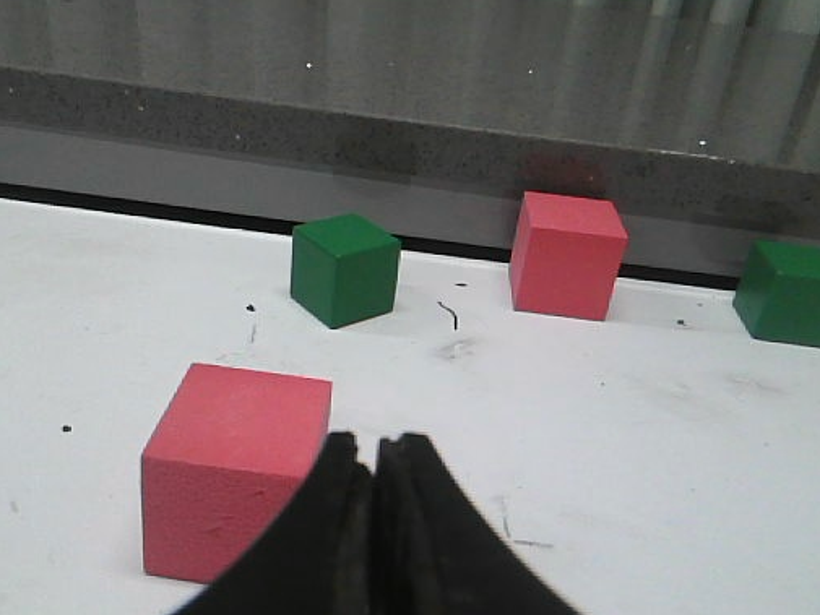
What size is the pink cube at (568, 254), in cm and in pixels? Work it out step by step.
Physical span ≈ 8.0 cm
Opposite edges: (561, 313), (576, 196)
Span in pixels = √((576 − 561)² + (313 − 196)²) = 118 px
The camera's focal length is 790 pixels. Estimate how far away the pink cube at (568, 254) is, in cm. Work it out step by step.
Depth = focal length × physical span ÷ span in pixels = 790 × 8.0 ÷ 118 = 53.6 cm
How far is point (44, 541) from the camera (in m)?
0.316
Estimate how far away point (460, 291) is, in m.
0.533
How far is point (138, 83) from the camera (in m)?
0.541
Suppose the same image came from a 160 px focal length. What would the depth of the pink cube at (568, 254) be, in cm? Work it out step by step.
Depth = focal length × physical span ÷ span in pixels = 160 × 8.0 ÷ 118 = 10.8 cm
